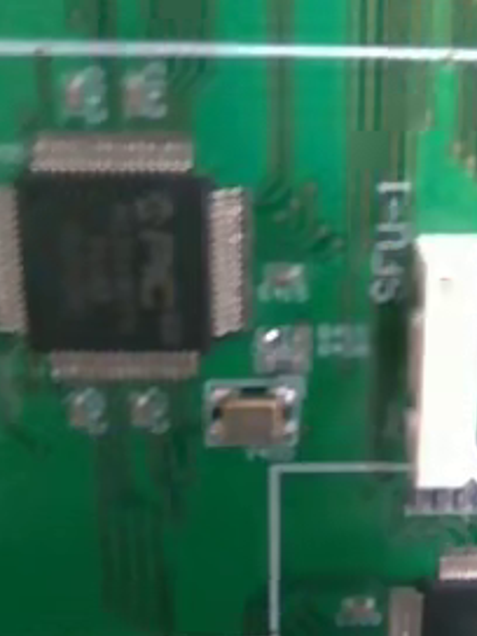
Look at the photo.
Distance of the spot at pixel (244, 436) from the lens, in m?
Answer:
0.05 m.
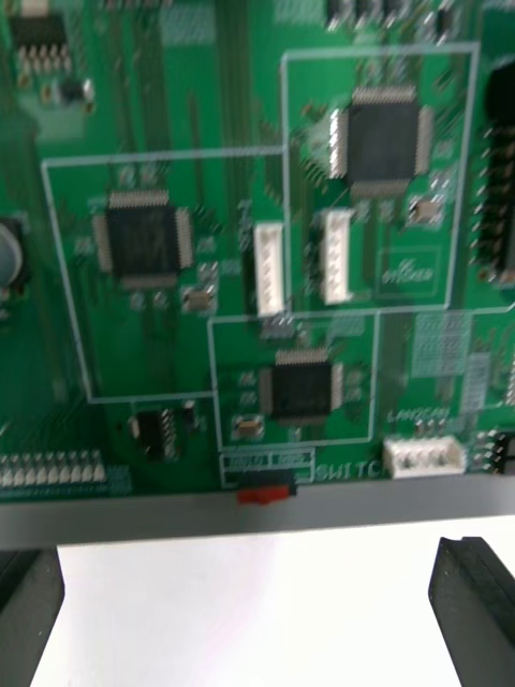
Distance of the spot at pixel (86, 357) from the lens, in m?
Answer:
0.07 m.
